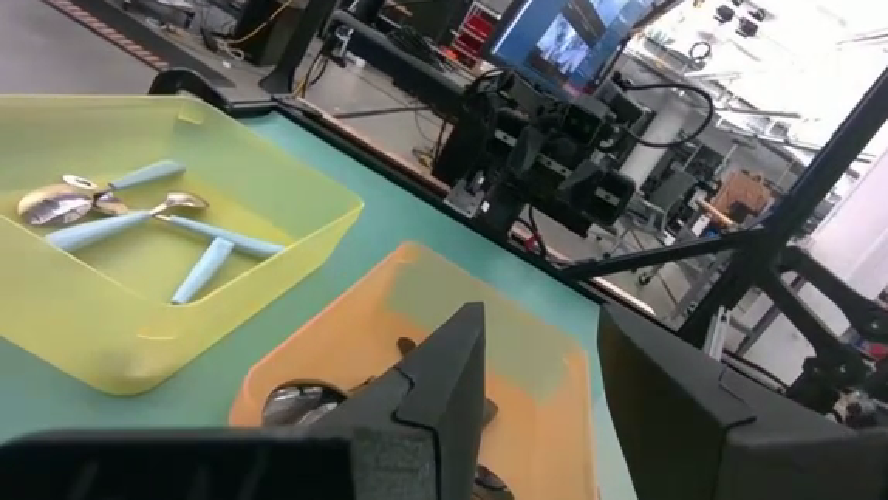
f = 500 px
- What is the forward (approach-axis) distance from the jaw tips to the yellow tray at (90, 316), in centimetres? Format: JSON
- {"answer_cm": 11.9}
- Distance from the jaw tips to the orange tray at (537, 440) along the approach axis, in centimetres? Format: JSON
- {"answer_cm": 22.7}
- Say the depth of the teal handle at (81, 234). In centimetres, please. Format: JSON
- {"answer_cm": 32.5}
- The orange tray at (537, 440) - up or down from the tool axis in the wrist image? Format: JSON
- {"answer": "down"}
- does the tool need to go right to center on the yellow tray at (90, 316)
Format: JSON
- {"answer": false}
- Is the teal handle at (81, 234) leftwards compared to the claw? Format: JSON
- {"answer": true}
